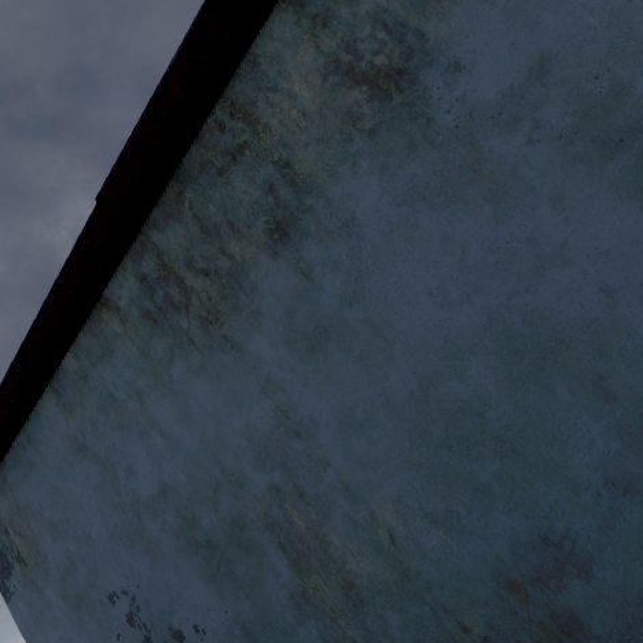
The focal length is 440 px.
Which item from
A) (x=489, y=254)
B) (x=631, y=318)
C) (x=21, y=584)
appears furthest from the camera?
(x=21, y=584)

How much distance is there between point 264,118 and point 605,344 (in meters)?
1.60

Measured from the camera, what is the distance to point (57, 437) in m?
2.76

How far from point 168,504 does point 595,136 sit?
2488 mm

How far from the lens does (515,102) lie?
5.01 feet

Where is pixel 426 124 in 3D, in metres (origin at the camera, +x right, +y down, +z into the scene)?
(0.38, -0.72, 1.66)

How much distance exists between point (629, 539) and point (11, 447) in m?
3.56

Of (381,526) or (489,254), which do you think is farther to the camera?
(381,526)

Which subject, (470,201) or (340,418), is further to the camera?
(340,418)

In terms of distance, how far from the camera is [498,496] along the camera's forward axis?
1.57 meters

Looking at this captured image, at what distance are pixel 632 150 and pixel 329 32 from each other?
1.20m

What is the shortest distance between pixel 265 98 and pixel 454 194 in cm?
95

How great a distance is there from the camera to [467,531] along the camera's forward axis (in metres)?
1.62

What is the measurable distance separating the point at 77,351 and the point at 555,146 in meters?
2.62

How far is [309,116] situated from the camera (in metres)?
1.88

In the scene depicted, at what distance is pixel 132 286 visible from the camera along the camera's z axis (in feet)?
7.84

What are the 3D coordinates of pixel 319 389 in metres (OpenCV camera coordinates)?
(-0.01, 0.30, 1.89)

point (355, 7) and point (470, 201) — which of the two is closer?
point (470, 201)

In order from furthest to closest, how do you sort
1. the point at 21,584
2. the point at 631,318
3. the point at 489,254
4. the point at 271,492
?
the point at 21,584, the point at 271,492, the point at 489,254, the point at 631,318

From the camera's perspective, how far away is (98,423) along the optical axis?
2.57 metres

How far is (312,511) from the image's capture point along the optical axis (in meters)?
1.93

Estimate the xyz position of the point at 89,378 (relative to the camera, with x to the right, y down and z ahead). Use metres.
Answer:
(-1.38, 0.34, 2.59)

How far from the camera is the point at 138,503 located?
2.44 meters
